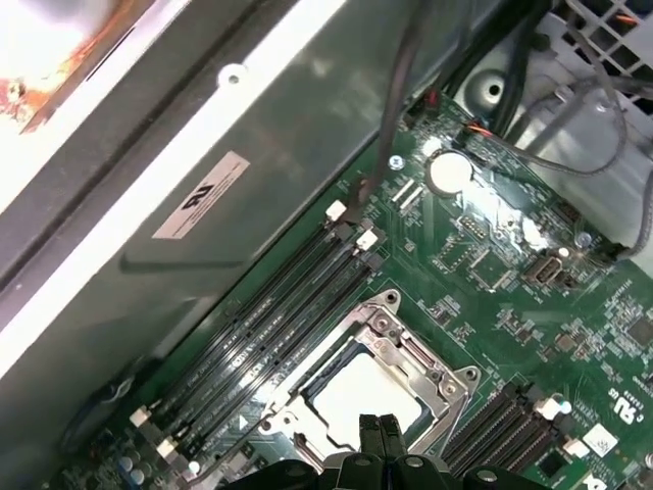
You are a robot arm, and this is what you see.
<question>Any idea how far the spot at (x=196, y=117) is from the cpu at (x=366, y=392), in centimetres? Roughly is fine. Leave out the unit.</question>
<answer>17</answer>
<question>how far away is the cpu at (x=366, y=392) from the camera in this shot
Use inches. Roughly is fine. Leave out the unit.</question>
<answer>8</answer>
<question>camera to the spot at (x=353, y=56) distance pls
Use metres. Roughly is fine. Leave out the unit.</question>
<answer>0.11</answer>
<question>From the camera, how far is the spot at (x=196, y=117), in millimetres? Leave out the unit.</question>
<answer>65</answer>
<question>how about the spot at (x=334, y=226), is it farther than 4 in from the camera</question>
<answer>yes</answer>
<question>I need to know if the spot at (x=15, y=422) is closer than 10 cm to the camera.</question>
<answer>no</answer>
